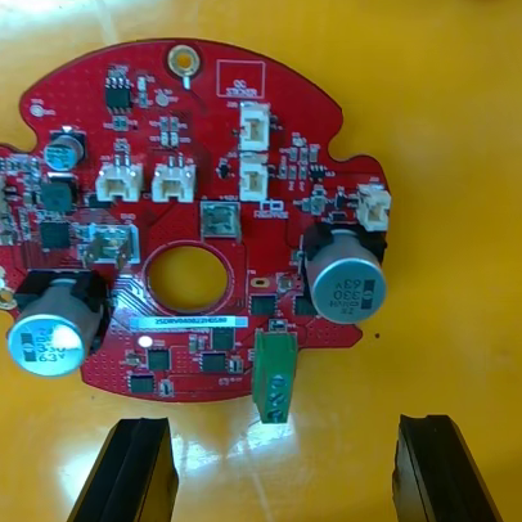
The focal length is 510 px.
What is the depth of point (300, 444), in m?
0.14
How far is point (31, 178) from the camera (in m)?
0.11
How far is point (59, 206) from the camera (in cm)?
10.6
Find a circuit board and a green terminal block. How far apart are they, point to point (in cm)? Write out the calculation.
Circuit board: at (121, 160), depth ≈ 10.6 cm
Green terminal block: at (274, 359), depth ≈ 11.9 cm
Gap in the image plane ≈ 5.6 cm
Depth gap = 11.9 - 10.6 = 1.3 cm
Straight-line distance = √(gap in the image plane² + depth gap²) = √(5.6² + 1.3²) = 5.7 cm
